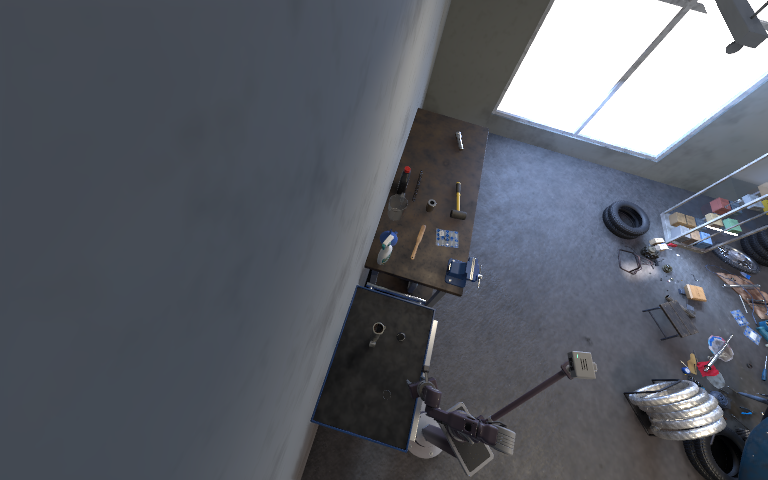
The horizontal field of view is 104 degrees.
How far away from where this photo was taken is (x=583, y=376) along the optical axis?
43.55 inches

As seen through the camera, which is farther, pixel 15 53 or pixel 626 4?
pixel 626 4

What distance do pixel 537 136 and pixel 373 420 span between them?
11.807 ft

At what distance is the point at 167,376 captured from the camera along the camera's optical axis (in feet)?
0.677

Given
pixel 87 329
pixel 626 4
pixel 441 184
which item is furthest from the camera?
pixel 626 4

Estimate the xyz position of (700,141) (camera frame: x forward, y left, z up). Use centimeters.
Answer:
(316.6, -332.4, 103.5)

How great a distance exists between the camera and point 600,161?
12.111ft

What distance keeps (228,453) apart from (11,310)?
37.7 cm

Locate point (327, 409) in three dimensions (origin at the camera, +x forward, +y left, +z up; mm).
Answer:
(1403, 263, -789)

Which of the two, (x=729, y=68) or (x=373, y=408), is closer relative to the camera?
(x=373, y=408)

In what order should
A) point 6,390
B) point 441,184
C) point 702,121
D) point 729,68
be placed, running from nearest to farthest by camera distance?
point 6,390 → point 441,184 → point 729,68 → point 702,121

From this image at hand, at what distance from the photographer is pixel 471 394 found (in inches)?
93.99

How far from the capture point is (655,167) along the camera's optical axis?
140.14 inches

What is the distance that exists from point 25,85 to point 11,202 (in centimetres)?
3.7

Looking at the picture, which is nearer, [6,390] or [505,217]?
[6,390]

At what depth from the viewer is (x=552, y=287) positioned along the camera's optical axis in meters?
2.894

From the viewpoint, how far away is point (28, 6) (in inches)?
3.42

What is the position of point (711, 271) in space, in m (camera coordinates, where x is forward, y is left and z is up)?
(3.191, -3.467, -0.333)

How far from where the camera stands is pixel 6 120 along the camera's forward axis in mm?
90

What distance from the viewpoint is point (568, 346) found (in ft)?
8.697

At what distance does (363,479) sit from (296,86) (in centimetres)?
253.3

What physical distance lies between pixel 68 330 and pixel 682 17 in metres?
3.849

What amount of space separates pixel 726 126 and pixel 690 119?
290 millimetres
